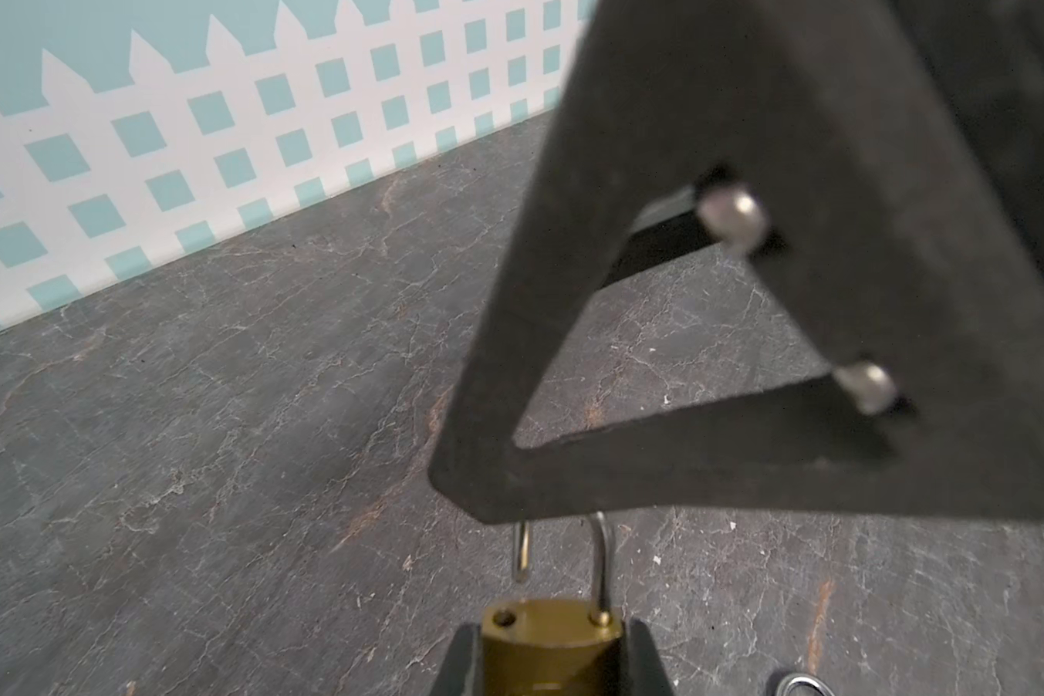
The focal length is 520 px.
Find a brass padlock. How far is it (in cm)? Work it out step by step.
Pixel: (547, 640)
Endpoints: (482, 641), (620, 637)
Size in the image = sqrt((620 - 482)^2 + (641 - 637)^2) = 138 px
True size: about 2.3 cm
Depth = focal length * true size / size in the image = 520 * 2.3 / 138 = 8.7 cm
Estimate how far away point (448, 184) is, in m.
0.566
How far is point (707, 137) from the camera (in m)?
0.040
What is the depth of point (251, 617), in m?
0.280
